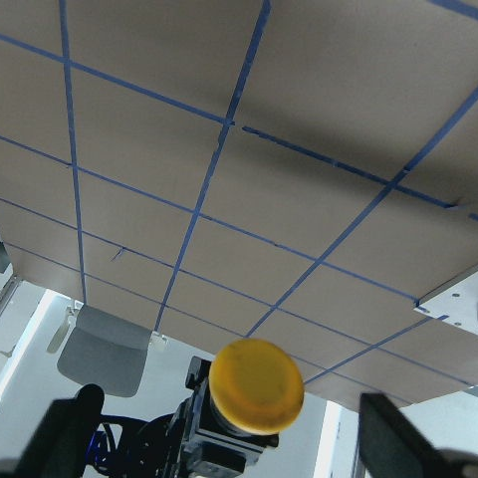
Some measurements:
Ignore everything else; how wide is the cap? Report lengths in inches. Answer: The cap: about 2.1 inches.
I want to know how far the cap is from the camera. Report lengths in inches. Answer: Approximately 10.0 inches.
